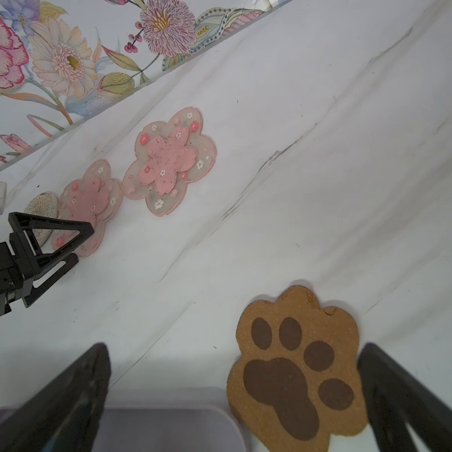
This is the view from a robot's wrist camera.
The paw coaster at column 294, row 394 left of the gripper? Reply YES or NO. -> NO.
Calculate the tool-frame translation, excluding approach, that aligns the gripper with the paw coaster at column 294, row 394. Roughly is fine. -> Right: 5 cm and down: 13 cm.
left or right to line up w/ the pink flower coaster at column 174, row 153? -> Left.
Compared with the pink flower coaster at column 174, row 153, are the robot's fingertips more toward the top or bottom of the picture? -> Bottom.
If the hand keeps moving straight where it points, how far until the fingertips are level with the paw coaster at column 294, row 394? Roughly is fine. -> Around 6 cm.
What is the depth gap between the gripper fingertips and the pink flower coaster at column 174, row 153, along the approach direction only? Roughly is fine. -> Around 29 cm.
